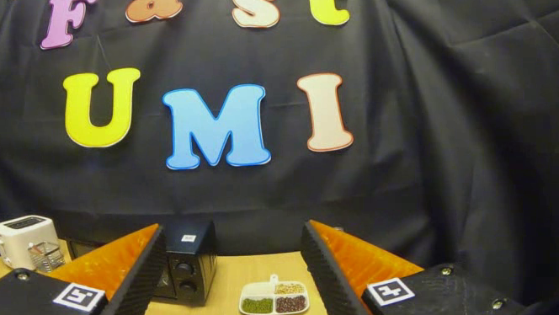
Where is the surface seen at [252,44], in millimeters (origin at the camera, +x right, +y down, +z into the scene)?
(-82, -439, 857)

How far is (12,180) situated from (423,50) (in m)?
1.722

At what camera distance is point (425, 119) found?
85.0 cm

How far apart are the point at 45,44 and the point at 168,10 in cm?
55.5

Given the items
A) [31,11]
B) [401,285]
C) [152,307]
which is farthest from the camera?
[31,11]

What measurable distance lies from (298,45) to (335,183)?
547 millimetres

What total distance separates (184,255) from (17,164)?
0.875m

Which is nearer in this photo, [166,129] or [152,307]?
[152,307]

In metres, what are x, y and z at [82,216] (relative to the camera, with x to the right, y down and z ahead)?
(-0.683, 0.277, 0.776)

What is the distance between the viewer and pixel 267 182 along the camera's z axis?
859 millimetres

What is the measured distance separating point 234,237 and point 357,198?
422mm

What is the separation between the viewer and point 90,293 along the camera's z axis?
65 mm

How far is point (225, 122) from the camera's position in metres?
0.843

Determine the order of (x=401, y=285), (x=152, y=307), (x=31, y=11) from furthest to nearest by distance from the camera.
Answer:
(x=31, y=11) > (x=152, y=307) > (x=401, y=285)

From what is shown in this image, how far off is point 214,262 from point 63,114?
77.6cm

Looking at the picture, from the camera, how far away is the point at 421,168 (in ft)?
2.953

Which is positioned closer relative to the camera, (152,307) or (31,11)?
(152,307)

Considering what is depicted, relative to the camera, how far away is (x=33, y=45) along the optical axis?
2.246 ft

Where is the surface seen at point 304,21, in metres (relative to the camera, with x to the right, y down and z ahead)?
(0.112, -0.560, 0.891)

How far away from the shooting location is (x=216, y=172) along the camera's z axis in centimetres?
84.1

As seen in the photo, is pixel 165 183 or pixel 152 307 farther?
pixel 165 183

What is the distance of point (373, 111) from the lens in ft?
2.993

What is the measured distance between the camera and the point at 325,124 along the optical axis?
88.3cm
